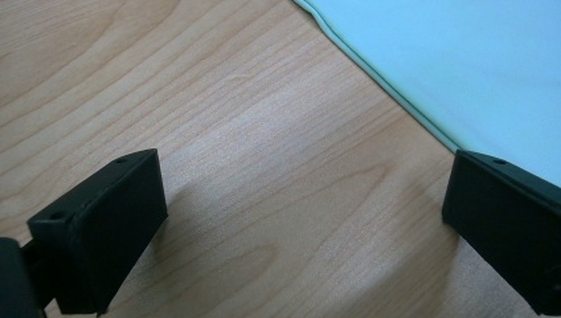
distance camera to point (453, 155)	10.3 cm
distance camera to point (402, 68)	11.9 cm
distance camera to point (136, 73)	11.8 cm
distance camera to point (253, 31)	12.8 cm
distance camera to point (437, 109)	11.1 cm
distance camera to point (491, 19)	13.1 cm
